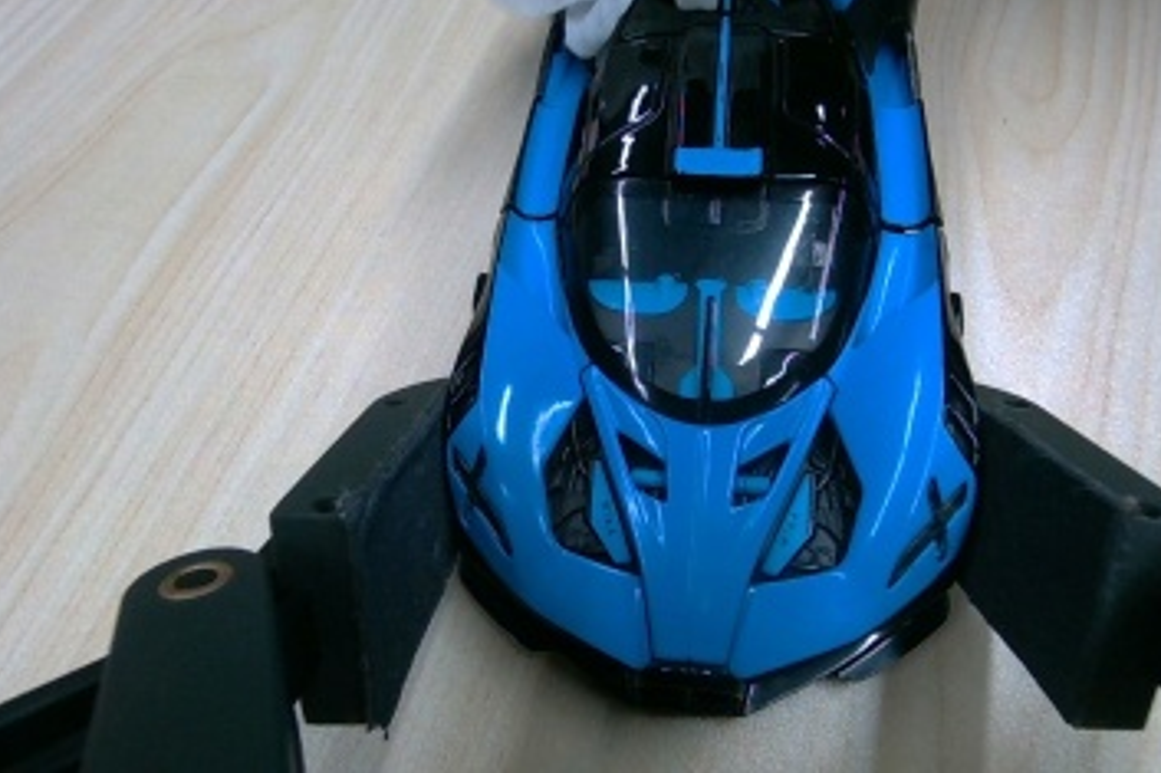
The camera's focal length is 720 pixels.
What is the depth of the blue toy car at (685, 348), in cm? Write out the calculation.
Real size: about 5.9 cm
Opposite edges: (462, 348), (958, 348)
Size in pixels = 958 - 462 = 496 px
Distance from the camera = focal length * real size / size in pixels = 720 * 5.9 / 496 = 8.6 cm
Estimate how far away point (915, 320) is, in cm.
8.2
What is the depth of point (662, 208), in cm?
8.8
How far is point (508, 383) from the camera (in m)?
0.084
